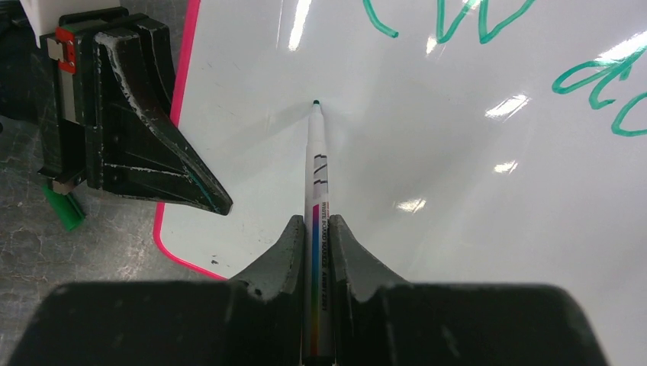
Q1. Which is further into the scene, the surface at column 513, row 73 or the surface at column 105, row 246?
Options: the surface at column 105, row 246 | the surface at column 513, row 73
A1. the surface at column 105, row 246

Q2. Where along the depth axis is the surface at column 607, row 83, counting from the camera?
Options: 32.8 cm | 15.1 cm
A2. 15.1 cm

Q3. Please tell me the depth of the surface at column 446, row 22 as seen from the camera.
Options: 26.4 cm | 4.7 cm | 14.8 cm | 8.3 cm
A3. 14.8 cm

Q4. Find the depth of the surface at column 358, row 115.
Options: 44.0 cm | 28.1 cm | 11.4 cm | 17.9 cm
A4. 17.9 cm

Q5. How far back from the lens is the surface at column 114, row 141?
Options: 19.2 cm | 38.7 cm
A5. 19.2 cm

